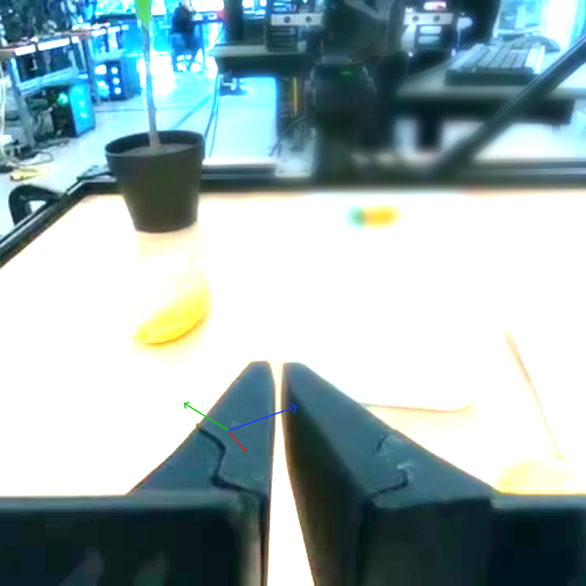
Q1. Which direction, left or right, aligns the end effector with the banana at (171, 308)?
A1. left

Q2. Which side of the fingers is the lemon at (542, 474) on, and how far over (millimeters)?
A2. right 140

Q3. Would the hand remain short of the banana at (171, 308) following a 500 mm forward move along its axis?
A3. no

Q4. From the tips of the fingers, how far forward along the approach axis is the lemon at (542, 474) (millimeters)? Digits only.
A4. 112

